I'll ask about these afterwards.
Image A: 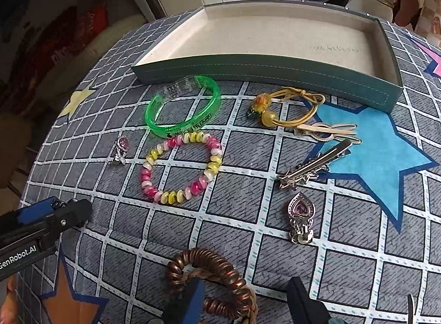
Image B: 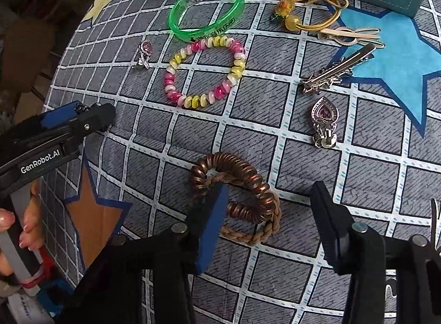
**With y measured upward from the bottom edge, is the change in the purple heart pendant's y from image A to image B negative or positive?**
Positive

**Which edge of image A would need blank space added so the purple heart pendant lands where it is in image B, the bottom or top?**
Bottom

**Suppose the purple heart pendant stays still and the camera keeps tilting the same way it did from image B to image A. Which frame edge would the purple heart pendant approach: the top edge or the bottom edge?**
The bottom edge

